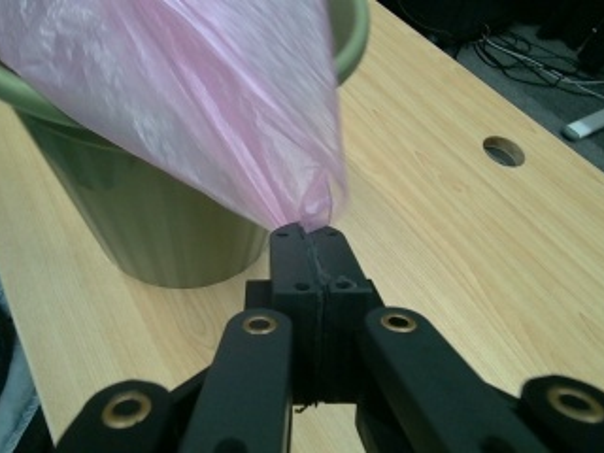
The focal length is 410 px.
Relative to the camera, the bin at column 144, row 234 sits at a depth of 25 cm.
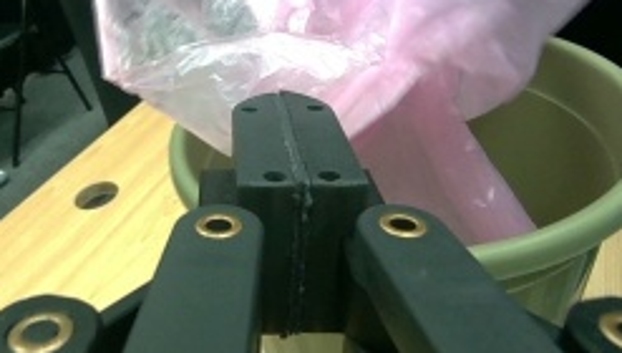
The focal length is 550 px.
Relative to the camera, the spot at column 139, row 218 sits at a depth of 54 cm.
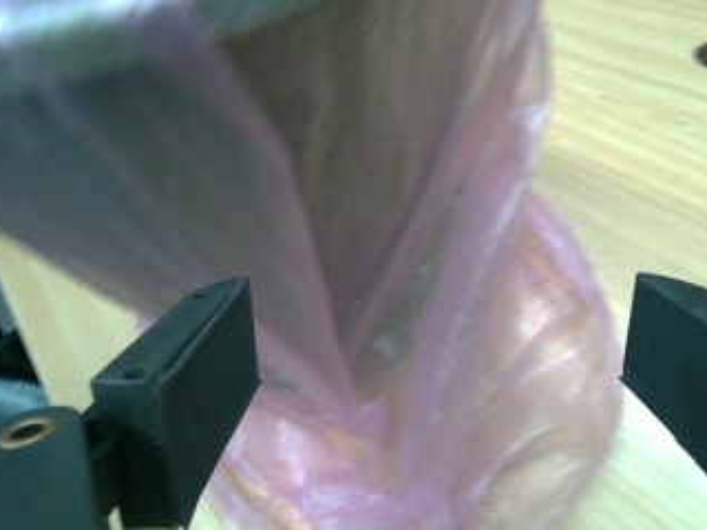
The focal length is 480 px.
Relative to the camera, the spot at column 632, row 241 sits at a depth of 26 cm.
